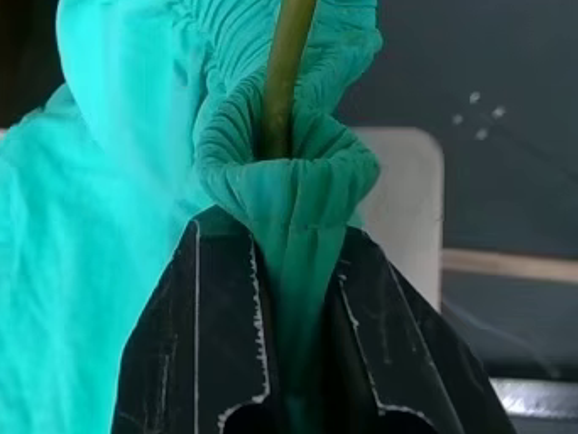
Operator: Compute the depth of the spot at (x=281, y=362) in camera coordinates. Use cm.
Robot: Roughly 7.2 cm.
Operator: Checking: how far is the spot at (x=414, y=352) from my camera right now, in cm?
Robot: Roughly 6.8 cm.
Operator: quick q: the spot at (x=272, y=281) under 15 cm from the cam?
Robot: Yes
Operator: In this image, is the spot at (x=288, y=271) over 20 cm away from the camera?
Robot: No
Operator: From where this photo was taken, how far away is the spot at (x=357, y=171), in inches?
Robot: 2.9 in from the camera.
